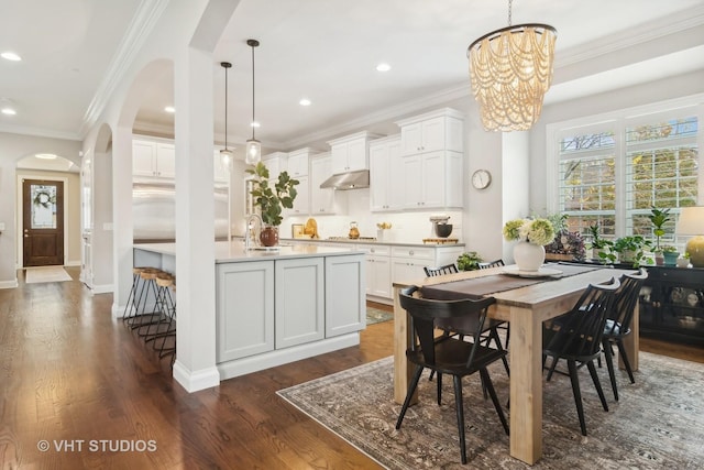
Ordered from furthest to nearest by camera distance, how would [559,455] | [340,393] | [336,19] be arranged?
[336,19]
[340,393]
[559,455]

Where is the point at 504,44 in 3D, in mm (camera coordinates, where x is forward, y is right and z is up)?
(2471, 936, 1169)

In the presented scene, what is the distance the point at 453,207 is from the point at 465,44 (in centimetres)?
197

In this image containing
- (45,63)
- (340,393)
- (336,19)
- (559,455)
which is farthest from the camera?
(45,63)

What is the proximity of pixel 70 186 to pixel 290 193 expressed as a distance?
10354 mm

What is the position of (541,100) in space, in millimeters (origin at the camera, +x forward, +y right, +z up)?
(2670, 1259, 891)

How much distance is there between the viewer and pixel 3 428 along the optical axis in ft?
7.38

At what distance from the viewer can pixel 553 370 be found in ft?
8.49

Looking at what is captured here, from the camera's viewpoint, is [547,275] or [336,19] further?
[336,19]

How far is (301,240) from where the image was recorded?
7.30 m

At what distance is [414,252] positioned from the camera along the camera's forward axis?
5.25 meters

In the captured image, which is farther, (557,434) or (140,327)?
(140,327)

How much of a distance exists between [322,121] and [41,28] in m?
4.03

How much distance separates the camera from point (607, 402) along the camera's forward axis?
254 cm

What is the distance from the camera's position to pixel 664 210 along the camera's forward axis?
425 centimetres

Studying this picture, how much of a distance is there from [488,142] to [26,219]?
38.5 ft

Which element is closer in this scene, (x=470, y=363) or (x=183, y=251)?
(x=470, y=363)

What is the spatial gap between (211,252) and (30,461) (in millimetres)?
1448

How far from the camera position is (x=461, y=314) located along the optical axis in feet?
6.29

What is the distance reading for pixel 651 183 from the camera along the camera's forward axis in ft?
14.3

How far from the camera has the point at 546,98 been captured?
4.86m

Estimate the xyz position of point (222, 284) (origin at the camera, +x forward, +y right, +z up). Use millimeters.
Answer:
(2982, -958, -367)

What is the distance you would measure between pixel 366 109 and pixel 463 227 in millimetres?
2393
